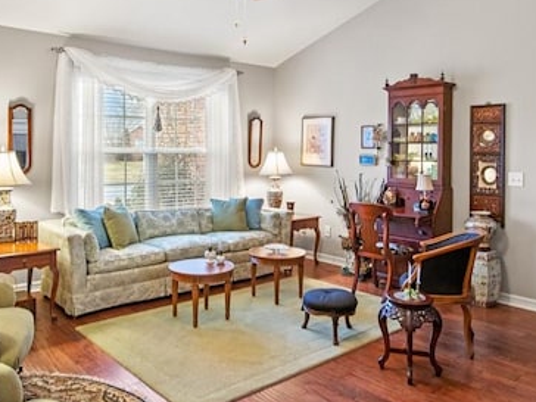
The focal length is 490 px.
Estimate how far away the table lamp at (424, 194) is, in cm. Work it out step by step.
Opposite edges: (424, 173), (424, 212)
True size ≈ 38.8 cm
Apparent size = 212 − 173 = 39 px
Distance from the camera = focal length × true size ÷ apparent size = 490 × 38.8 ÷ 39 = 487.5 cm
